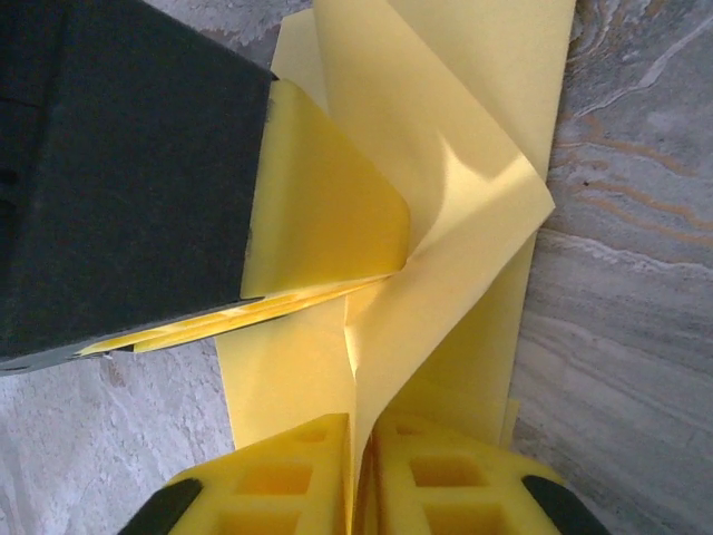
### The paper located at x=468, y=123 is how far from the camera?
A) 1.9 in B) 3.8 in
B) 3.8 in

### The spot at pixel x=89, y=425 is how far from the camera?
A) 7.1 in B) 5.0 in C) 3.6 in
A) 7.1 in

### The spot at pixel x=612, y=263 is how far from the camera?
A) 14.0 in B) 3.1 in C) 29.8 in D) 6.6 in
B) 3.1 in

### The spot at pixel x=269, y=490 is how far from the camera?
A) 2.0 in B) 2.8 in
B) 2.8 in

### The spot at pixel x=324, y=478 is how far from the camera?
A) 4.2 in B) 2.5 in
B) 2.5 in

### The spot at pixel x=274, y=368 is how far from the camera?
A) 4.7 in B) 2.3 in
A) 4.7 in

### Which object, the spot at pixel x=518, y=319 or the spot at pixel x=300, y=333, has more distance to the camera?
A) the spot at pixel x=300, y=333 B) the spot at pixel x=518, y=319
A) the spot at pixel x=300, y=333

